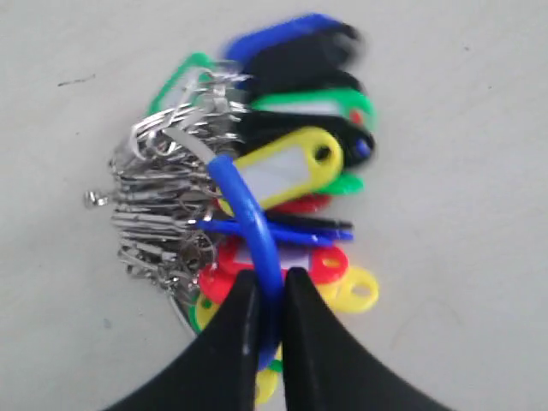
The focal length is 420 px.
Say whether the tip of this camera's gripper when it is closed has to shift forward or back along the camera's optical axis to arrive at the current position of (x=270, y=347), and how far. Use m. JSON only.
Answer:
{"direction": "back", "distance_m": 0.019}

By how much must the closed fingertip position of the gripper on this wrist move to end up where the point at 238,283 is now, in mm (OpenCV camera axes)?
(-8, -8, -15)

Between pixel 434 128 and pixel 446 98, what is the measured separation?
1.2 centimetres

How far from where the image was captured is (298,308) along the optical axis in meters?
0.092

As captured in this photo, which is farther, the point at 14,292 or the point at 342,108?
the point at 14,292

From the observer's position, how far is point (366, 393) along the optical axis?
63 mm

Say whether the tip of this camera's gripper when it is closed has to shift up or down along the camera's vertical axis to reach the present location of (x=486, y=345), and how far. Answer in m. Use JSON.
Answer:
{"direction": "down", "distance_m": 0.021}

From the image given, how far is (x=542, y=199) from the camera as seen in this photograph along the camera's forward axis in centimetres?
14.3

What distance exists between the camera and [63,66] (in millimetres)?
214

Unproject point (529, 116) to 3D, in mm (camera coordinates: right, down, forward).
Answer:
(89, -25, 148)

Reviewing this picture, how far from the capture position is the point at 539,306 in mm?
139

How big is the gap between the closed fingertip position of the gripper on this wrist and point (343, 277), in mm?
35

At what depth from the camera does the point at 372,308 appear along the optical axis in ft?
0.504

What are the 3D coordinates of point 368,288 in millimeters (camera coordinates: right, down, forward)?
(33, 35, 147)

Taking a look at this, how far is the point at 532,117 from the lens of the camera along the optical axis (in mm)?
147

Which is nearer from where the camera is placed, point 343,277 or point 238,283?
point 238,283

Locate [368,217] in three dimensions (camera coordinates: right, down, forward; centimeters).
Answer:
(3.6, 1.1, 15.9)

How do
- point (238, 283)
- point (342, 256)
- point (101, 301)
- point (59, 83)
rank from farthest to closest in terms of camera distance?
point (59, 83)
point (101, 301)
point (342, 256)
point (238, 283)

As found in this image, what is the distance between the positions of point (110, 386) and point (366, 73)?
0.168 meters

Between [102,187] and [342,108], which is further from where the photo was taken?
[102,187]

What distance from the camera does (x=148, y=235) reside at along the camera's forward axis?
16.4 centimetres

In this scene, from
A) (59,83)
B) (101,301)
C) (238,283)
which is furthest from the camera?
(59,83)

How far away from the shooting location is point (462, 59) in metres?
0.157

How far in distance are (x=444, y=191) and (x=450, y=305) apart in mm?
40

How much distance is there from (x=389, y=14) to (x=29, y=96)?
7.05 inches

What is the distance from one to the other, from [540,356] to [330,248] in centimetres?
7.5

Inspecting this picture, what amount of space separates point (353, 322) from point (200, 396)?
0.103 meters
